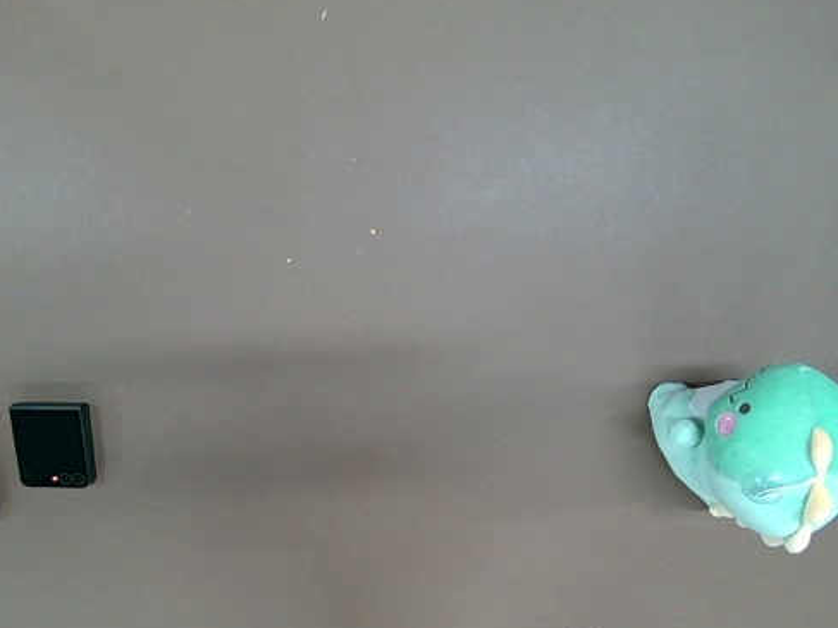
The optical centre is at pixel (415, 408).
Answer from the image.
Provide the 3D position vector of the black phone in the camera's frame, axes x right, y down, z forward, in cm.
[-34.6, 3.0, 63.5]

